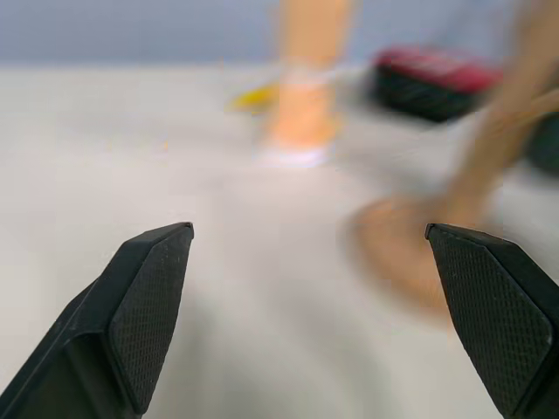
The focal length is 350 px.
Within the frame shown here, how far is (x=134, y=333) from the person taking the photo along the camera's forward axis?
64mm

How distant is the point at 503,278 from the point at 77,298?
0.082m

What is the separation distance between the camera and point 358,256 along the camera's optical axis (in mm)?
234

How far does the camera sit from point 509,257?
0.072m

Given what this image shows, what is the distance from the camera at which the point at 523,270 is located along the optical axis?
0.068m

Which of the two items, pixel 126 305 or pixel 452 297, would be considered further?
pixel 452 297

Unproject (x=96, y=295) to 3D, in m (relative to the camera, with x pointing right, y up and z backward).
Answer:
(-0.033, -0.015, -0.062)

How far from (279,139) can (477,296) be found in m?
0.258

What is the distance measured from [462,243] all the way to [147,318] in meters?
0.074

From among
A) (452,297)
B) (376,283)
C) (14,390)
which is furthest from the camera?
(376,283)

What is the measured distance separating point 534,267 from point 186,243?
82 mm

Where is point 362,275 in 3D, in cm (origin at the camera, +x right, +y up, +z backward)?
(5.2, -4.1, -21.8)

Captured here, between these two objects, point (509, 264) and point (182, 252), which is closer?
point (509, 264)

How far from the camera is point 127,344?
61 millimetres

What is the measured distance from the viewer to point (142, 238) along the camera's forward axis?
7.8 centimetres

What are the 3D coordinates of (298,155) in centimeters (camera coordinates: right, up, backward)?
(1.8, 5.1, -32.7)

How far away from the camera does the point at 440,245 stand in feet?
0.313

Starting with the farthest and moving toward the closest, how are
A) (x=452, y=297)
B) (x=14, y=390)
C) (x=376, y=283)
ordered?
(x=376, y=283) → (x=452, y=297) → (x=14, y=390)

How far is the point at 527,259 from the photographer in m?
0.071

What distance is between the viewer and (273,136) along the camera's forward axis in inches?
12.48

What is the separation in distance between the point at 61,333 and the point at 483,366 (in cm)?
8.3
